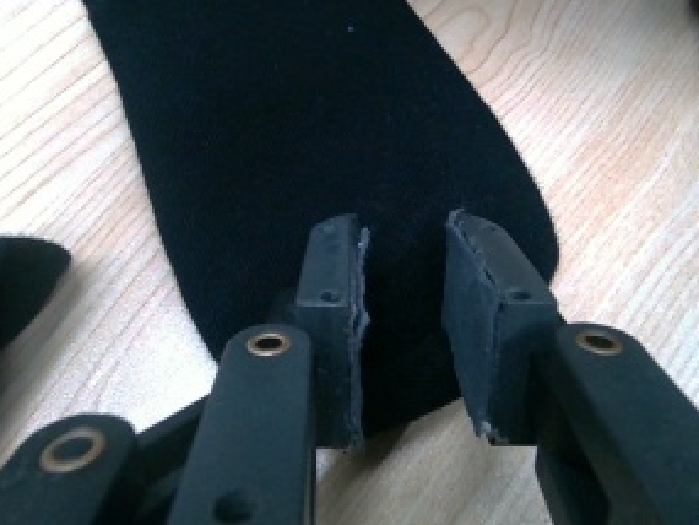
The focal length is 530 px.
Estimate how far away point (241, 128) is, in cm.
12.3
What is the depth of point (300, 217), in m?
0.108
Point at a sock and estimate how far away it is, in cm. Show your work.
Location: (310, 116)
Opposite edges: (153, 207), (464, 81)
Span in pixels = √((464 − 153)² + (207 − 81)²) = 336 px
Real span ≈ 8.2 cm
Distance from the camera = focal length × real span ÷ span in pixels = 530 × 8.2 ÷ 336 = 12.9 cm
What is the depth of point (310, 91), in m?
0.130
